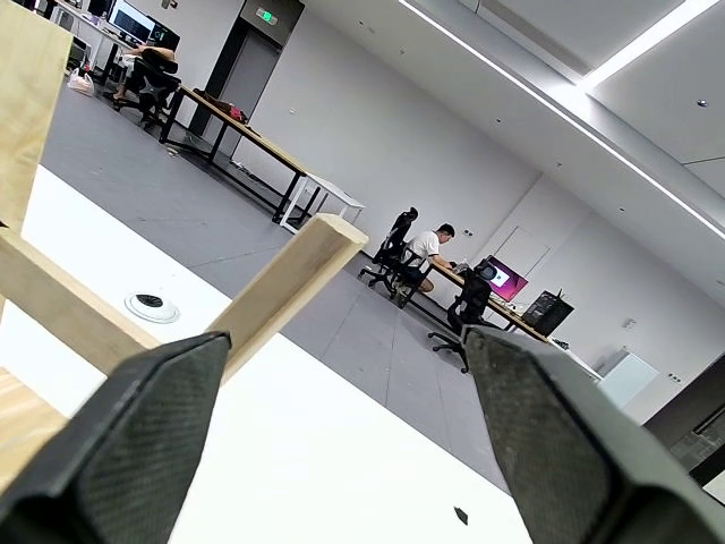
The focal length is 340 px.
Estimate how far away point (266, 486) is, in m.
0.28
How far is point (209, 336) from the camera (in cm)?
9.3
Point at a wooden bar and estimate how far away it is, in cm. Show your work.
Pixel: (329, 240)
Opposite edges: (260, 274), (297, 310)
Size in the image = sqrt((297 - 260)^2 + (310 - 274)^2) = 52 px
True size ≈ 2.3 cm
Distance = focal length * true size / size in the image = 340 * 2.3 / 52 = 15.0 cm
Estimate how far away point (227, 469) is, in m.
0.27
